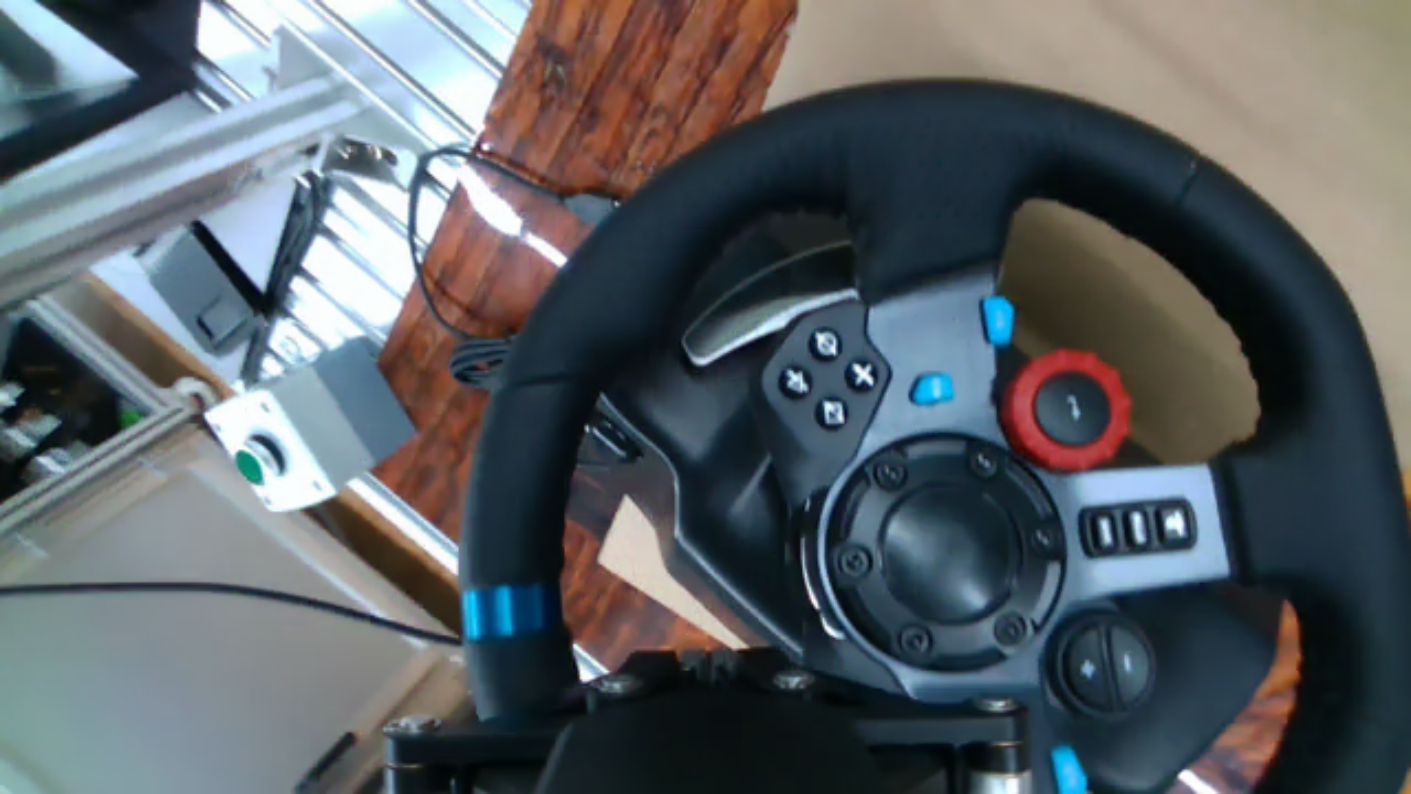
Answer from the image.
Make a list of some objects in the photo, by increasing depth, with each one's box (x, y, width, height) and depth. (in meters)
black steering wheel: [461, 82, 950, 710]; 0.290 m
black cable: [408, 143, 207, 247]; 0.554 m
black cable: [240, 172, 93, 212]; 0.563 m
gray electrical box: [205, 337, 209, 172]; 0.567 m
brown cardboard: [600, 498, 145, 150]; 0.601 m

